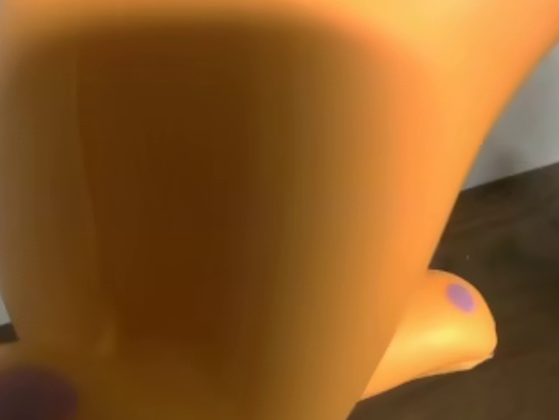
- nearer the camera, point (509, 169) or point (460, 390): point (460, 390)
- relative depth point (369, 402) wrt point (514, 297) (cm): -10.9
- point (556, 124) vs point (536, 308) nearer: point (536, 308)
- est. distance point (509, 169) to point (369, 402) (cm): 34.0
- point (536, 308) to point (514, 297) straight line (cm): 1.8
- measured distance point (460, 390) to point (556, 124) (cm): 32.3
